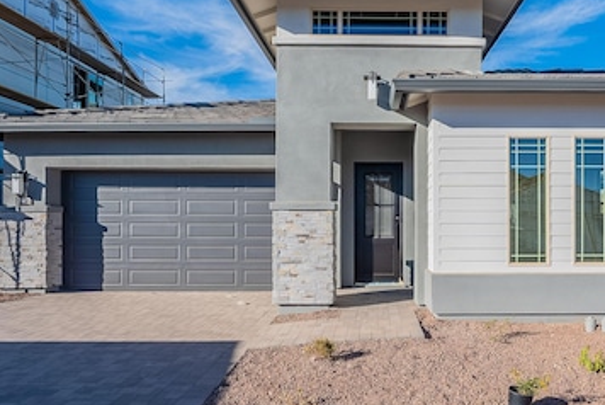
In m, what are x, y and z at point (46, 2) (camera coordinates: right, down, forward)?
(-8.09, -6.43, 18.10)

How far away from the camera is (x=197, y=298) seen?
9989mm

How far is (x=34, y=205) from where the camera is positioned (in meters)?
10.8

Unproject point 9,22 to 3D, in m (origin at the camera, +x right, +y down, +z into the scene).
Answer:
(-8.06, -5.00, 15.83)

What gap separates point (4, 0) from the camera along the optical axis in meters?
16.2

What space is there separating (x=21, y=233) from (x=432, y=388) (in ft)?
30.0

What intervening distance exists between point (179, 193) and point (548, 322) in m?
7.47

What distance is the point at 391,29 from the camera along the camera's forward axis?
8.75 metres

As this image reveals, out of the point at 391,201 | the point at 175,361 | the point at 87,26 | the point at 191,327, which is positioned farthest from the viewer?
the point at 87,26

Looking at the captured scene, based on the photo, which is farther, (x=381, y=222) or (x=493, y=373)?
(x=381, y=222)

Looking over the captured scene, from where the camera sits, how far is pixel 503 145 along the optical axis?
6876 millimetres

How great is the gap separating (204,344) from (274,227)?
2336mm

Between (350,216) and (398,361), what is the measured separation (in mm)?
5027

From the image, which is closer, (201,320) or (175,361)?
(175,361)

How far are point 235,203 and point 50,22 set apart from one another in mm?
11690

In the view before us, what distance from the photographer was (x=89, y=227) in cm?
1111

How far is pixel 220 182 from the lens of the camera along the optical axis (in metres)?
10.6

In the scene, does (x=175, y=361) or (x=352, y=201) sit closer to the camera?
(x=175, y=361)

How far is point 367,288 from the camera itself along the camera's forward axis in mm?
9873

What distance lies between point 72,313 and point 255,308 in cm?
296

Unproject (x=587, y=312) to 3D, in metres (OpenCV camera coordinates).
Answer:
(4.02, 1.55, 6.51)

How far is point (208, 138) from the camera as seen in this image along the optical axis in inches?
406

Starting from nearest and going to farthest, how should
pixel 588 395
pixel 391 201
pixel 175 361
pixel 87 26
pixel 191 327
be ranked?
pixel 588 395
pixel 175 361
pixel 191 327
pixel 391 201
pixel 87 26
